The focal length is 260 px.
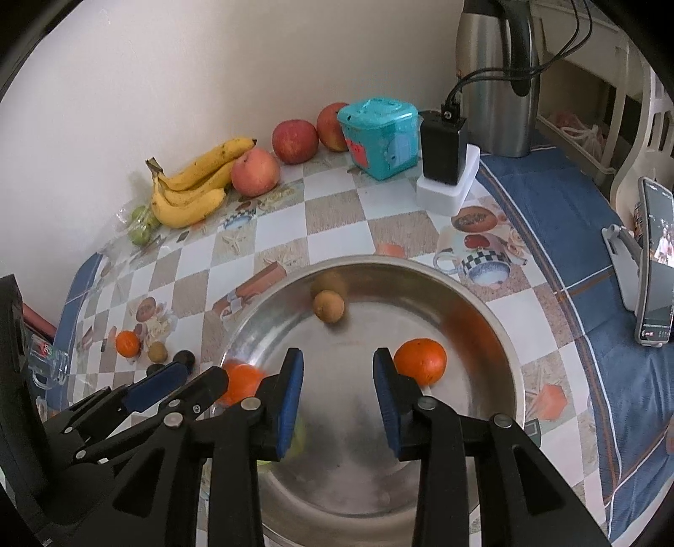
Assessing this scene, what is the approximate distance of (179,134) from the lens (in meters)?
0.359

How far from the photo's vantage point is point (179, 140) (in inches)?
14.45

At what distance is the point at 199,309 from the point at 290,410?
0.778 ft

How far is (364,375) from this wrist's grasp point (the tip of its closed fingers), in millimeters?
73

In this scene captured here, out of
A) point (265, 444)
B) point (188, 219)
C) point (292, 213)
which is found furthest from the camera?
point (188, 219)

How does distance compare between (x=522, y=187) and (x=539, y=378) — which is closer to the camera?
(x=539, y=378)

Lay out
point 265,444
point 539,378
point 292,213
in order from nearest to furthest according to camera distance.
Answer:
1. point 265,444
2. point 539,378
3. point 292,213

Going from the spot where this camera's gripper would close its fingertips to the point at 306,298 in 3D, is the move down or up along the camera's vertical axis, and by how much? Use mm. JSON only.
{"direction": "up", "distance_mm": 29}

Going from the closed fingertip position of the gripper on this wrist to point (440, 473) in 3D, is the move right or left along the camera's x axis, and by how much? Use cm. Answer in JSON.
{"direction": "right", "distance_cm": 2.5}

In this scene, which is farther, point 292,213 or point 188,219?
point 188,219

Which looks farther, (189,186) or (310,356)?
(189,186)

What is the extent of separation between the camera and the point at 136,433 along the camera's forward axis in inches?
2.81

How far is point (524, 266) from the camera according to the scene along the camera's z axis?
0.642 ft

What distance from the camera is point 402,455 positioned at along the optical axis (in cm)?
6.6

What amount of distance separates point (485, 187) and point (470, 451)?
0.961 ft

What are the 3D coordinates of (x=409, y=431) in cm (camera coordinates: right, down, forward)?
(2.3, 4.4, 7.0)

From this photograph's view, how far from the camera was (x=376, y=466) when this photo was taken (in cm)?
15.4

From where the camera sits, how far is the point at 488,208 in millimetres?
239

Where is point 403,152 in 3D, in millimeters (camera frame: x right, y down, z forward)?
(81, -164, 271)

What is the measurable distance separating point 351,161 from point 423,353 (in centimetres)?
29.1

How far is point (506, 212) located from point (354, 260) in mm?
183

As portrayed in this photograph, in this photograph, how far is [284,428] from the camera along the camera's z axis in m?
0.074

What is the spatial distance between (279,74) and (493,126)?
13.49 inches

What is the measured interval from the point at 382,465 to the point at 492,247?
215 millimetres

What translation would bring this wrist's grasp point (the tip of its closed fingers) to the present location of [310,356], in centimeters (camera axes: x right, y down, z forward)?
(-2.2, 1.9, 8.2)

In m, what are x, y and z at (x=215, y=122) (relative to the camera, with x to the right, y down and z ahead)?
(-0.217, -0.303, 0.358)

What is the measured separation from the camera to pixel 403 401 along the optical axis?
0.268 feet
